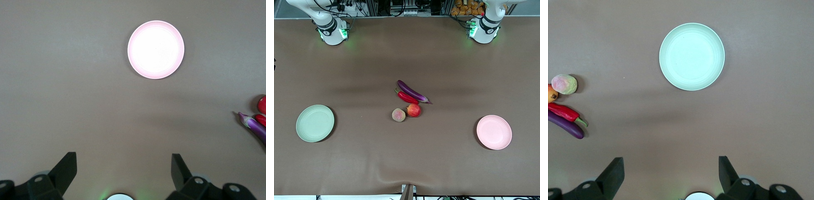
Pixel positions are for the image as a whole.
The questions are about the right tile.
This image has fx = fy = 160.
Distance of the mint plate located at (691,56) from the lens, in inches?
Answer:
~22.5 inches
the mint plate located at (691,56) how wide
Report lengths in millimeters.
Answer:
~228 millimeters
